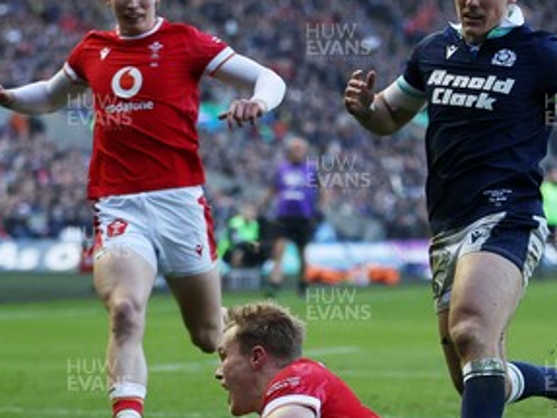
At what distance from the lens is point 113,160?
1736 cm

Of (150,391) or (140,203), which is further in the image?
(150,391)

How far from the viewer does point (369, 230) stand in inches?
3036

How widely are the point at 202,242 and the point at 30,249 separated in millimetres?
41522

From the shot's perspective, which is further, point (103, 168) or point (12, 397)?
point (12, 397)

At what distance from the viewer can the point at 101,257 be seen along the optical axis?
1701 cm

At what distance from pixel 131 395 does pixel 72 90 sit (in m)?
2.75

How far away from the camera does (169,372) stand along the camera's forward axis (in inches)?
1117

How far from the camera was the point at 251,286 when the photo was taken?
55.6 meters

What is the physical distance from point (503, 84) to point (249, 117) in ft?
4.68

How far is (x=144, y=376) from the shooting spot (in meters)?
16.3

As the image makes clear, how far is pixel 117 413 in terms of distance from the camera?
15.8 m

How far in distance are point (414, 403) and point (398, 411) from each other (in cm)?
91

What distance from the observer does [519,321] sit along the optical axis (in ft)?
134

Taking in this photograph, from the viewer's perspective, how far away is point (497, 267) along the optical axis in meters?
14.2

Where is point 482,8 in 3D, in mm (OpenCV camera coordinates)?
(867, -850, 14701)

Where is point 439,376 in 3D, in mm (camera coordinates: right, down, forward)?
(1292, 1339, 27676)

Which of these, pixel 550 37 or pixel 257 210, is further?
pixel 257 210

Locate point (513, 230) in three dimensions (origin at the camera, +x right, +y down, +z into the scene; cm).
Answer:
(99, 9, 1453)

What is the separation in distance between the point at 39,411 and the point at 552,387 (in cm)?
709

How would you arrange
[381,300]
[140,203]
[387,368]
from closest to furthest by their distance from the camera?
1. [140,203]
2. [387,368]
3. [381,300]

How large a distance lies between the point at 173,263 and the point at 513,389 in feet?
7.86

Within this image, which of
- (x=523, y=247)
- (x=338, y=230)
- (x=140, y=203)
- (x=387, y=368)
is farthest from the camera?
(x=338, y=230)
